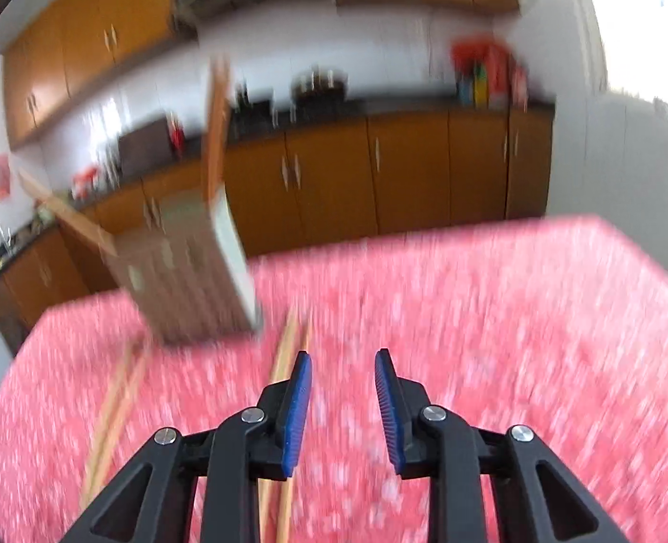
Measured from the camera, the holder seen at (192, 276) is 25.5 cm away.
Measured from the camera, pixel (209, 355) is 29.8 cm away.
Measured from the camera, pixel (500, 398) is 19.8 cm away.
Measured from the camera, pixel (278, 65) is 150.3 cm away.
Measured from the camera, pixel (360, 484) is 16.5 cm away.
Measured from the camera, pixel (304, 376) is 10.4 cm away.
